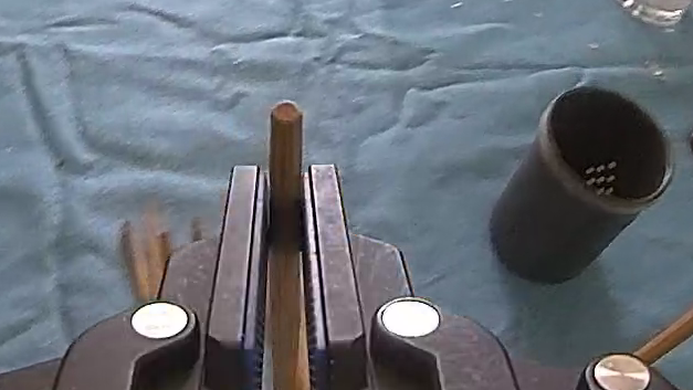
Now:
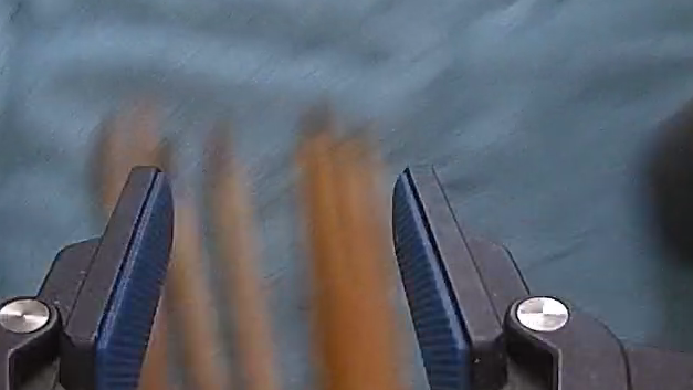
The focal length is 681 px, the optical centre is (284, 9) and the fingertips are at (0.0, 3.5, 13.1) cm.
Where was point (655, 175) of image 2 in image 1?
[496, 225]
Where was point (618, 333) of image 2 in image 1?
[498, 336]
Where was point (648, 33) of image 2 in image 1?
[496, 132]
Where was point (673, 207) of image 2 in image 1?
[507, 246]
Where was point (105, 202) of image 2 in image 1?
[131, 271]
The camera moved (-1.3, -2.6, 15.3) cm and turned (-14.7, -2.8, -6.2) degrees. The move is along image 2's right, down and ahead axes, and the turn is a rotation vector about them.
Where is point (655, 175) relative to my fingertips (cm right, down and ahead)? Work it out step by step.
Same point in image 1: (496, 225)
Lens distortion: too large to triangulate
Estimated depth ≈ 24.9 cm
Right of the camera ≈ 15.6 cm
Down from the camera ≈ 7.0 cm
From the fingertips = (right, down, depth) - fingertips = (15.6, 7.0, 24.9) - (0.0, 3.5, 13.1) = (15.6, 3.5, 11.8) cm
Would the fingertips close on that exact spot? no
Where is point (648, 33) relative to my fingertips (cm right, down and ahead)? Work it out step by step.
Same point in image 1: (496, 132)
Lens distortion: too large to triangulate
Estimated depth ≈ 30.1 cm
Right of the camera ≈ 17.9 cm
Down from the camera ≈ 1.2 cm
From the fingertips = (right, down, depth) - fingertips = (17.9, 1.2, 30.1) - (0.0, 3.5, 13.1) = (17.9, -2.3, 17.0) cm
Would the fingertips close on that exact spot? no
